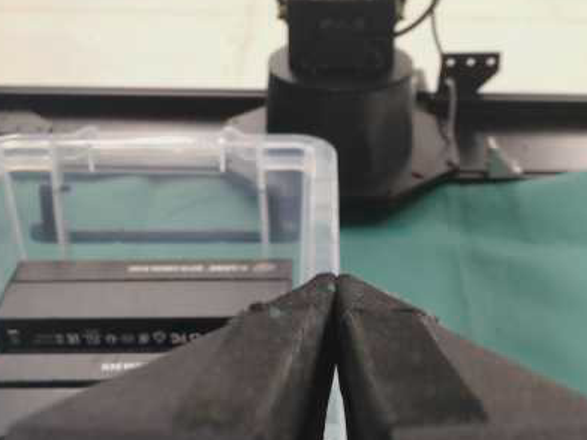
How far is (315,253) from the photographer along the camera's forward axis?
1.434ft

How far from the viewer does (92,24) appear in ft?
8.880

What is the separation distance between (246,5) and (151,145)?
245.3cm

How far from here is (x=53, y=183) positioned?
50.1 cm

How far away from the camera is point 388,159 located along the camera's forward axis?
2.452 ft

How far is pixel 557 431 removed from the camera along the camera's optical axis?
7.5cm

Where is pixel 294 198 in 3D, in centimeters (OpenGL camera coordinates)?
(0.0, 1.1, -50.6)

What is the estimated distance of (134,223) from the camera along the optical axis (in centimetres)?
52.5

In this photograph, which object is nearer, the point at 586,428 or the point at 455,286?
the point at 586,428

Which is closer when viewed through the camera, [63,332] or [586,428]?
[586,428]

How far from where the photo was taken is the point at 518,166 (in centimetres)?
78.6

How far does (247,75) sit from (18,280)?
1.975 meters

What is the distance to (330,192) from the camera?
18.65 inches

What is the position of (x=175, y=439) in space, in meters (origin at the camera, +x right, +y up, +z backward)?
(-0.009, -0.018, -0.076)

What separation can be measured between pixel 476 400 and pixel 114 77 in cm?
237.8

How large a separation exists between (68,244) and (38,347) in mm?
86

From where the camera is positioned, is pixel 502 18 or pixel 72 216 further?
pixel 502 18

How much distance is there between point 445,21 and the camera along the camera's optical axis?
269.8 centimetres

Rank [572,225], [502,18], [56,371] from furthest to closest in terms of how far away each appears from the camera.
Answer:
[502,18] → [572,225] → [56,371]

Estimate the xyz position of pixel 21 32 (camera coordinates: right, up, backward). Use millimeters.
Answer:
(-744, 514, -2654)

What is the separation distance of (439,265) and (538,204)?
108mm

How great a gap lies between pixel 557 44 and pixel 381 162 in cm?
196.9

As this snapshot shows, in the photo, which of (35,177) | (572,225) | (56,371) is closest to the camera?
(56,371)
